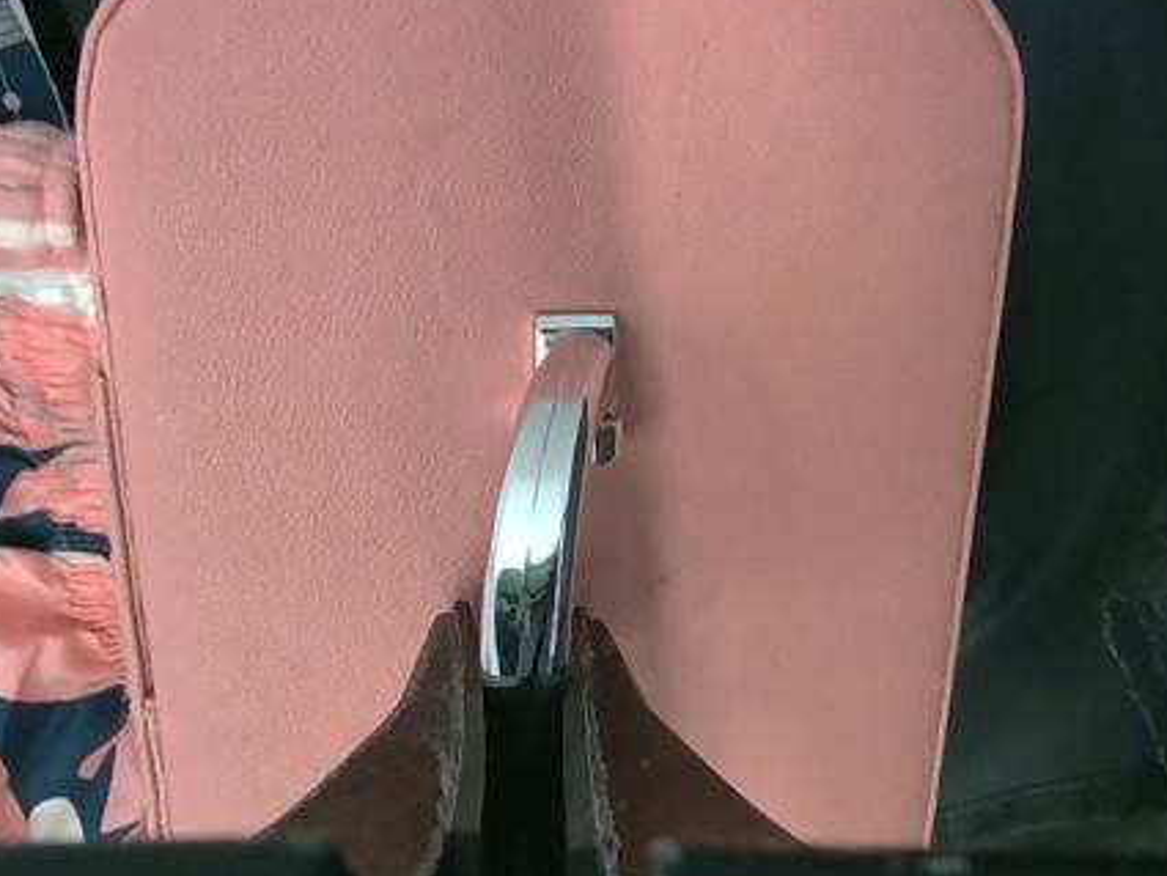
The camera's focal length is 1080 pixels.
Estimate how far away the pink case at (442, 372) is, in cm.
14.9
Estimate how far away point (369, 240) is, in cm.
14.2
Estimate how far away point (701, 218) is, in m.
0.143
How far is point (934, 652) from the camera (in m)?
0.164
